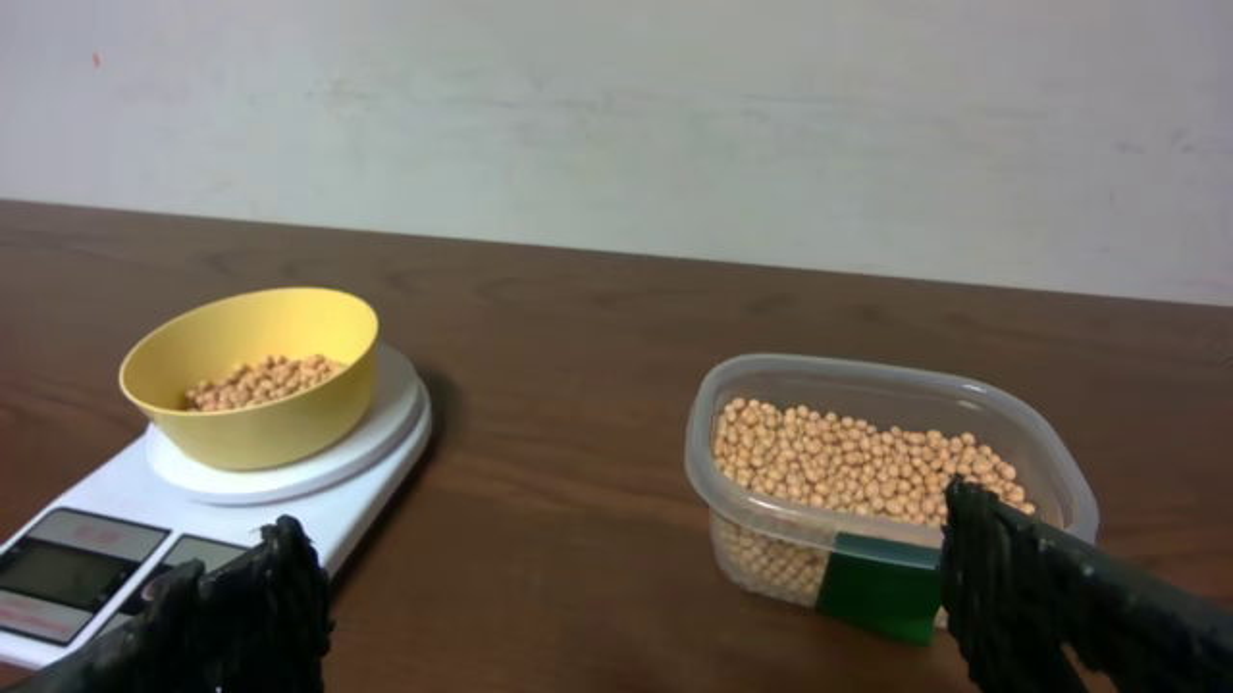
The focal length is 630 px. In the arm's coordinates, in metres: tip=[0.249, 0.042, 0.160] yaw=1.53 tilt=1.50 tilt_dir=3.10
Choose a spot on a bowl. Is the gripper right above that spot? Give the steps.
Bowl: at (297, 324)
Where the gripper would land: below the image
Gap right in the image ≈ -0.185 m
Gap up in the image ≈ 0.259 m
Image right, in the arm's axes = (cos(yaw), sin(yaw)) = (cos(1.53), sin(1.53)) = (0.041, 0.999)
Image up, in the arm's axes = (-sin(yaw), cos(yaw)) = (-0.999, 0.041)
Move = gap right × image right + gap up × image up = -0.185 × (0.041, 0.999) + 0.259 × (-0.999, 0.041) = (-0.266, -0.174) m
Goal = tip + move = (0.249, 0.042) + (-0.266, -0.174) = (-0.017, -0.132) m
Length of the move = √((-0.266)² + (-0.174)²) = 0.318 m
Lined up (within 0.02 m)? 0.318 ≥ 0.02, so no
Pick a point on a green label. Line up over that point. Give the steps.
Green label: at (879, 593)
Where the gripper would land: below the image
Gap right in the image ≈ 0.111 m
Gap up in the image ≈ 0.108 m
Image right, in the arm's axes = (cos(yaw), sin(yaw)) = (cos(1.53), sin(1.53)) = (0.041, 0.999)
Image up, in the arm's axes = (-sin(yaw), cos(yaw)) = (-0.999, 0.041)
Move = gap right × image right + gap up × image up = 0.111 × (0.041, 0.999) + 0.108 × (-0.999, 0.041) = (-0.103, 0.115) m
Goal = tip + move = (0.249, 0.042) + (-0.103, 0.115) = (0.146, 0.157) m
Length of the move = √((-0.103)² + 0.115²) = 0.154 m
Lined up before the move (within 0.02 m)? 0.154 ≥ 0.02, so no
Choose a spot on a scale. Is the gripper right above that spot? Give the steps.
Scale: at (164, 511)
Where the gripper would land: below the image
Gap right in the image ≈ -0.215 m
Gap up in the image ≈ 0.156 m
Image right, in the arm's axes = (cos(yaw), sin(yaw)) = (cos(1.53), sin(1.53)) = (0.041, 0.999)
Image up, in the arm's axes = (-sin(yaw), cos(yaw)) = (-0.999, 0.041)
Move = gap right × image right + gap up × image up = -0.215 × (0.041, 0.999) + 0.156 × (-0.999, 0.041) = (-0.165, -0.208) m
Goal = tip + move = (0.249, 0.042) + (-0.165, -0.208) = (0.084, -0.166) m
Length of the move = √((-0.165)² + (-0.208)²) = 0.265 m
Lined up (within 0.02 m)? 0.265 ≥ 0.02, so no
